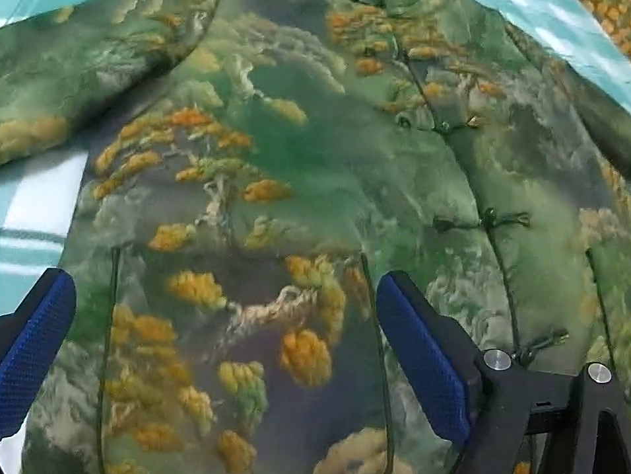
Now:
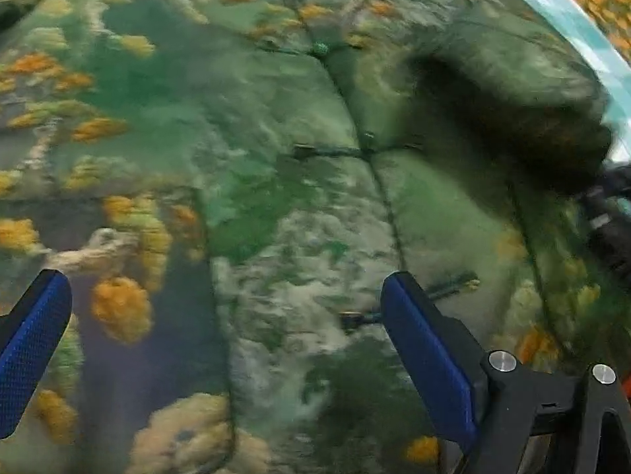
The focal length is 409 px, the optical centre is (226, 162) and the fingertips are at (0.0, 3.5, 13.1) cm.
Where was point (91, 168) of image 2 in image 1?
[266, 228]
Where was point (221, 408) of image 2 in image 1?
[383, 440]
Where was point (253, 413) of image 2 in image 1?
[405, 443]
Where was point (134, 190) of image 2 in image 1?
[311, 252]
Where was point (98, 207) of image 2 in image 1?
[282, 266]
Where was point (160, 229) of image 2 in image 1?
[336, 289]
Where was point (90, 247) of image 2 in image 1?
[276, 303]
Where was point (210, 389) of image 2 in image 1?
[376, 425]
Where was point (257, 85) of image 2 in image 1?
[401, 161]
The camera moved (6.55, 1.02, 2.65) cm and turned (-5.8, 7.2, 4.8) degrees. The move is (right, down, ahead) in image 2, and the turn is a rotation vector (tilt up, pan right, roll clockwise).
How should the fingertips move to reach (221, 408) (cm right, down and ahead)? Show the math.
Match in image 1: (383, 440)
Lens distortion: too large to triangulate
Depth ≈ 14.4 cm
Right of the camera ≈ -0.2 cm
Down from the camera ≈ 9.9 cm
From the fingertips = (right, down, depth) - fingertips = (-0.2, 9.9, 14.4) - (0.0, 3.5, 13.1) = (-0.2, 6.4, 1.3) cm
Is that point where the fingertips would close? no
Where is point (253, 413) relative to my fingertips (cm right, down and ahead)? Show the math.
Match in image 1: (405, 443)
Lens distortion: too large to triangulate
Depth ≈ 14.5 cm
Right of the camera ≈ 1.1 cm
Down from the camera ≈ 10.3 cm
From the fingertips = (right, down, depth) - fingertips = (1.1, 10.3, 14.5) - (0.0, 3.5, 13.1) = (1.1, 6.8, 1.4) cm
Is that point where the fingertips would close? no
